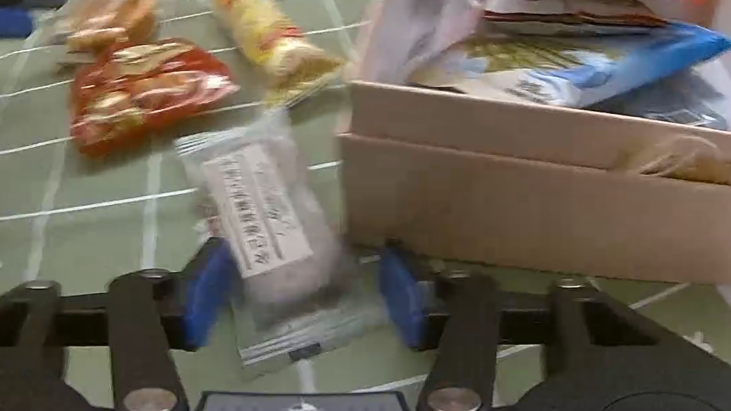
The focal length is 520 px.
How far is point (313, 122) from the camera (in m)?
0.225
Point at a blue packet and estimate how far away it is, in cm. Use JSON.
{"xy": [555, 71], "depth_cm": 16.1}
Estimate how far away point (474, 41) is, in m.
0.195
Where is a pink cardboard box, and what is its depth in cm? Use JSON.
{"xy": [463, 177], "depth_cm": 13.4}
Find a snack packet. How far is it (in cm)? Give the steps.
Pixel: (141, 90)
Endpoints: (73, 119), (213, 56)
Size in the image = sqrt((213 - 73)**2 + (119 - 56)**2) = 154 px
True size ~ 7.4 cm
Depth = focal length * true size / size in the image = 520 * 7.4 / 154 = 25.0 cm
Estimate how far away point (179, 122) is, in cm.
23.5
